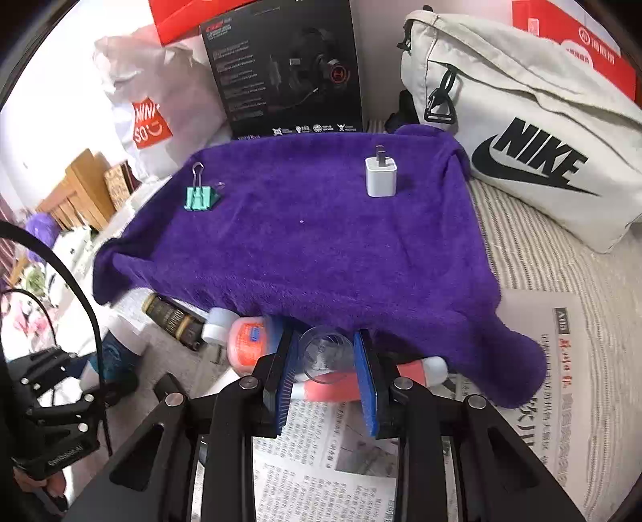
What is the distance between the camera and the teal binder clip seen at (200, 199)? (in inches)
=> About 9.6 in.
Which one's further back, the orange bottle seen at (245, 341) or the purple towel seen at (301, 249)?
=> The purple towel.
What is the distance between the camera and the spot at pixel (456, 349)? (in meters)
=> About 0.109 m.
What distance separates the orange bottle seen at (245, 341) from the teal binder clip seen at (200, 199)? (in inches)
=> About 7.5 in.
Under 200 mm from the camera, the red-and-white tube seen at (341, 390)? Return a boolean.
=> True
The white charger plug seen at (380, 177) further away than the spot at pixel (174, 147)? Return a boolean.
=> False
